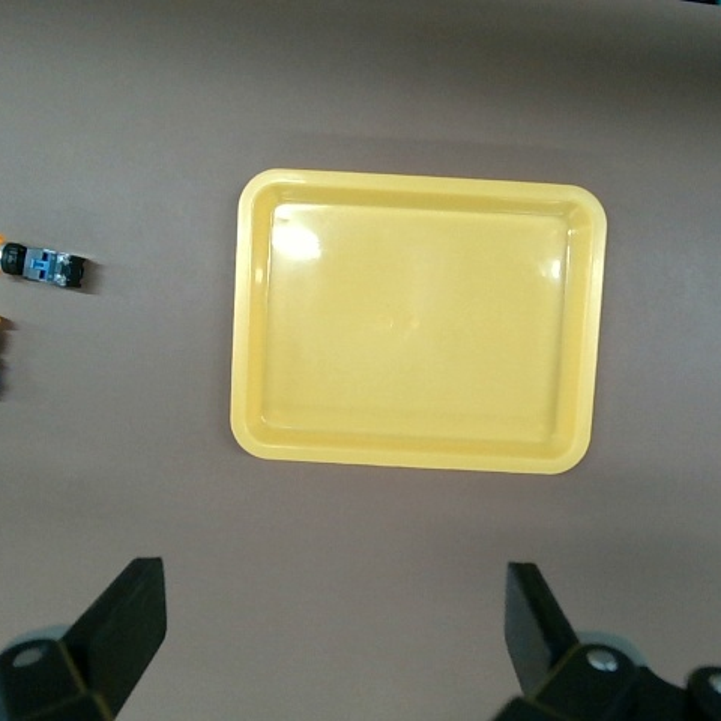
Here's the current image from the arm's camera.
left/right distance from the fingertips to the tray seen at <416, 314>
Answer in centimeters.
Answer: 5.0 cm right, more or less.
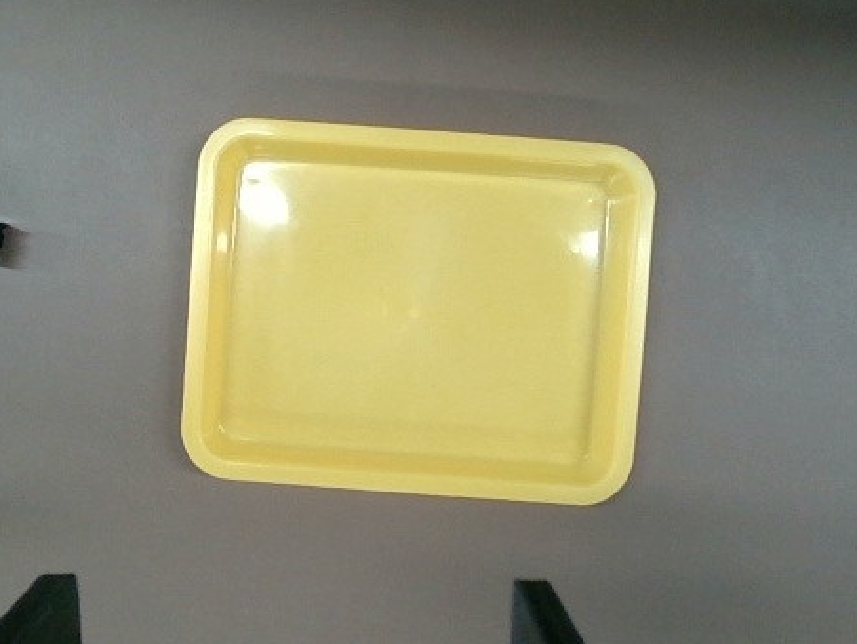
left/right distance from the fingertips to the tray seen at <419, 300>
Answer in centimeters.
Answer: 6.7 cm right, more or less.
